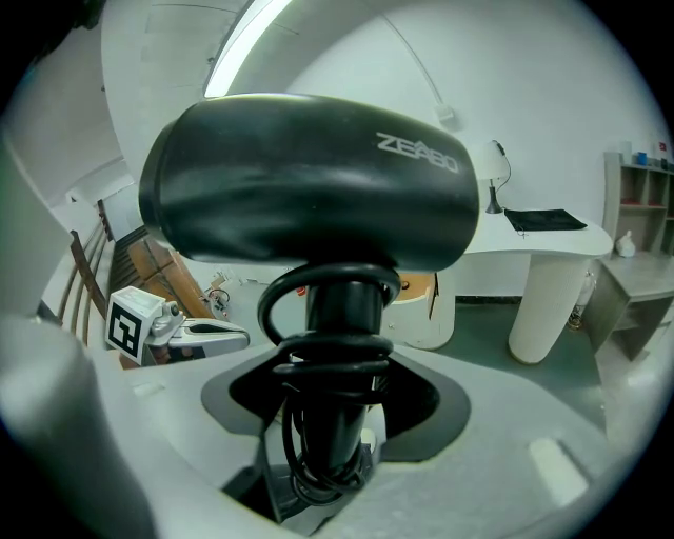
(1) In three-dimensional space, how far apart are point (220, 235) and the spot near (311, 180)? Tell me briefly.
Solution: About 5.1cm, straight-line.
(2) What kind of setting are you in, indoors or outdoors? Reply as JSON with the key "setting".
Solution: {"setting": "indoors"}
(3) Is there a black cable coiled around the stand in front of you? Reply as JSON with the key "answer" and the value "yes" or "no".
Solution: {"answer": "yes"}
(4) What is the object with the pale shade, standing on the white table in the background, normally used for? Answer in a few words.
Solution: Giving light
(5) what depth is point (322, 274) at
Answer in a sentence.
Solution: I'd estimate 8.0cm.
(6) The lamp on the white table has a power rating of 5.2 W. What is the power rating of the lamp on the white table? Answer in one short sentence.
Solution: The lamp's power rating is 5.2 W.
